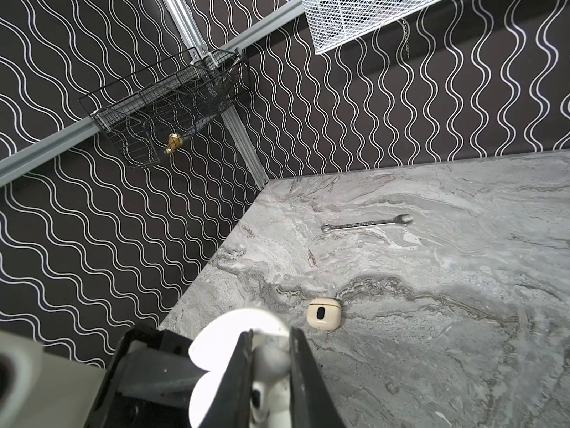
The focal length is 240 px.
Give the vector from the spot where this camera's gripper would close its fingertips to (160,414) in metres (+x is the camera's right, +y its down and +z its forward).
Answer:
(-0.063, 0.058, 0.038)

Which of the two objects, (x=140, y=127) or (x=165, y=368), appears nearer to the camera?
(x=165, y=368)

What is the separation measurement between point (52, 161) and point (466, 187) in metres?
0.789

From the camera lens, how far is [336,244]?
0.504 m

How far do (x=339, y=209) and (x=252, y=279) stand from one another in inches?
10.07

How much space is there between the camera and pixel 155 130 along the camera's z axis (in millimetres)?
580

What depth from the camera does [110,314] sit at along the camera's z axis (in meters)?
0.503

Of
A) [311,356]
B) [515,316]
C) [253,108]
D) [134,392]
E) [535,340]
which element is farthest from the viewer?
[253,108]

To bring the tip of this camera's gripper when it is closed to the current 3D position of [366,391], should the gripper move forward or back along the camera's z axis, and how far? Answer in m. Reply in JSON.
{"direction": "forward", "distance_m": 0.212}

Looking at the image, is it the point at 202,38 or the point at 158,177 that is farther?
the point at 202,38

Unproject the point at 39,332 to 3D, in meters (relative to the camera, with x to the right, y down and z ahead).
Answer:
(-0.447, 0.202, 0.410)

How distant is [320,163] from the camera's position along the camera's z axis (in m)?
0.759

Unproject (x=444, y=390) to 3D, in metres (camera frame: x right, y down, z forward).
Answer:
(0.177, 0.184, 0.284)

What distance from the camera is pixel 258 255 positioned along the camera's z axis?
0.577 meters

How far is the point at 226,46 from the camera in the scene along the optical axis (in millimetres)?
625

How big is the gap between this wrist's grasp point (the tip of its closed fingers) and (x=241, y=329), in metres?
0.013

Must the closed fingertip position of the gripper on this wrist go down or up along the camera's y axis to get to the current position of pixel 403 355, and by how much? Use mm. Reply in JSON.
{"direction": "down", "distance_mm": 121}

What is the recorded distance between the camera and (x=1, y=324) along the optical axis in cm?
37.2

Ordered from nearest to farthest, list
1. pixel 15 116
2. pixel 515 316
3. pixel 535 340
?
pixel 535 340
pixel 515 316
pixel 15 116

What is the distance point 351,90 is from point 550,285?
48.6 centimetres

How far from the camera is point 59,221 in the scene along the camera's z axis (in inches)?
16.91

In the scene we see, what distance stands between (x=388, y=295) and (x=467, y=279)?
107mm

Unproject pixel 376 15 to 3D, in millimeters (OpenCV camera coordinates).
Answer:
(141, -288, 370)

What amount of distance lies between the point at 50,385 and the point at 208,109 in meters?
0.642

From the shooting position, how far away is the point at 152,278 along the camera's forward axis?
0.579 meters

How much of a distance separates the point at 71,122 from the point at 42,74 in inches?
3.28
